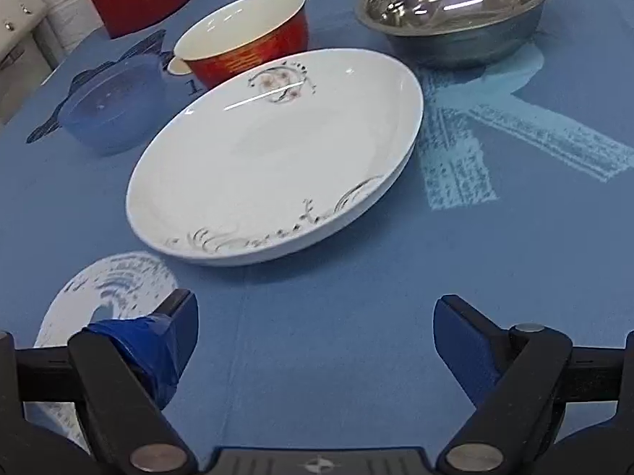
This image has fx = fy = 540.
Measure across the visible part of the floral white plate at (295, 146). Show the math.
Actual size: about 17.4 cm
Opposite edges: (129, 222), (422, 97)
Size in pixels = sqrt((422 - 129)^2 + (222 - 97)^2) = 319 px
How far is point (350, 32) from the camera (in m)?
0.448
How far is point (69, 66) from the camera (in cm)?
70.1
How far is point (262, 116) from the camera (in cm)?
36.7
